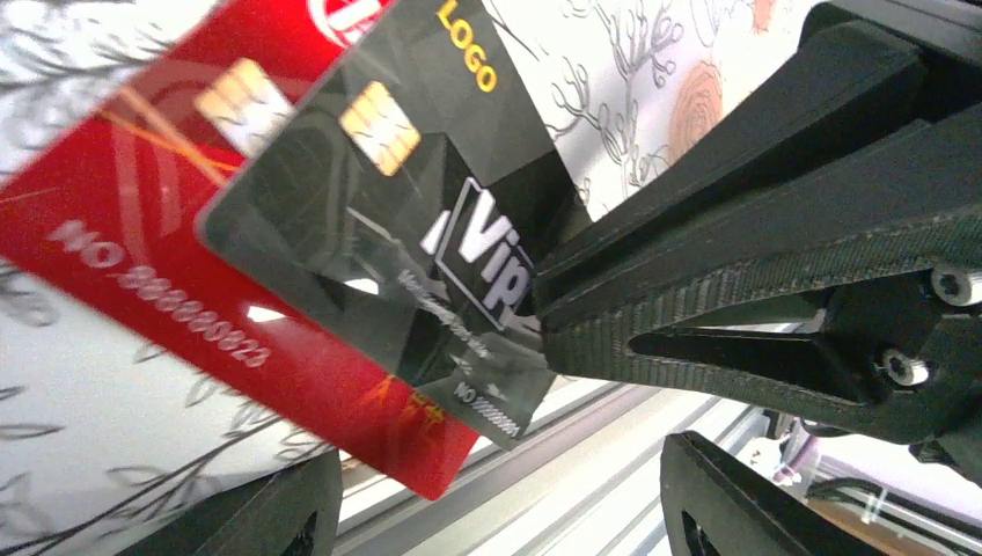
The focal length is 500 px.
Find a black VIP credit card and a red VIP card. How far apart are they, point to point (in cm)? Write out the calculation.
Black VIP credit card: pixel (390, 217), depth ≈ 7.6 cm
Red VIP card: pixel (100, 207), depth ≈ 5.0 cm
Gap in the image plane ≈ 2.5 cm
Depth gap = 7.6 − 5.0 = 2.6 cm
Straight-line distance = √(gap in the image plane² + depth gap²) = √(2.5² + 2.6²) = 3.6 cm
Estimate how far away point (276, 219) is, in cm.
6.4
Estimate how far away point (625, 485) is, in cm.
17.6
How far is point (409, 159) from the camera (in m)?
0.076
